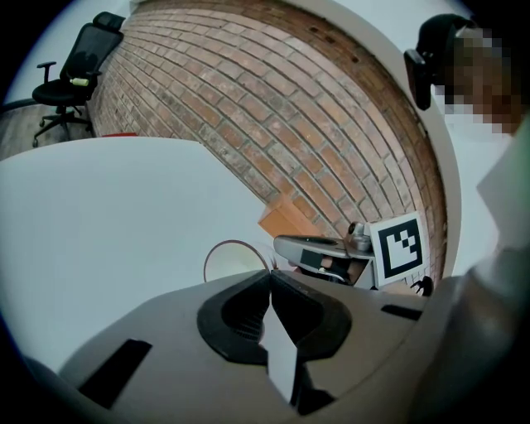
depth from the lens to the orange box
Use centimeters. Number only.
30.4

